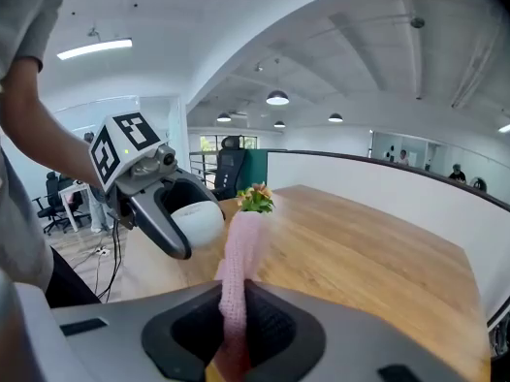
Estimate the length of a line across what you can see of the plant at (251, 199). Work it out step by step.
True span ≈ 9.0 cm
Edges: (237, 202), (271, 196)
Span in pixels = √((271 - 237)² + (202 - 196)²) = 35 px
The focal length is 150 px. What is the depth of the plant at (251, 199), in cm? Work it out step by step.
Depth = focal length · true span / span in pixels = 150 · 9.0 / 35 = 38.6 cm
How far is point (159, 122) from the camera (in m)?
3.735
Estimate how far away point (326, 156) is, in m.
0.788
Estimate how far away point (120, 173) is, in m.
0.134
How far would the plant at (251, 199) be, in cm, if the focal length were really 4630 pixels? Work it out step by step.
Depth = focal length · true span / span in pixels = 4630 · 9.0 / 35 = 1190.6 cm
